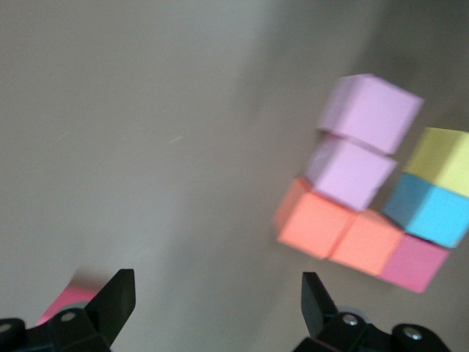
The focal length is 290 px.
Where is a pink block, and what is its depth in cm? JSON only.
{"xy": [418, 258], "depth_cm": 31.9}
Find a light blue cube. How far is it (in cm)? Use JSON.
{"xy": [430, 213], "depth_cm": 30.5}
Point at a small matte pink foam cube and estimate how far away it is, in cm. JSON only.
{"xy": [368, 110], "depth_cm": 27.5}
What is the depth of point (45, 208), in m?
0.364
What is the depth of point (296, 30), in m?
0.309
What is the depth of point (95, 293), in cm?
39.9
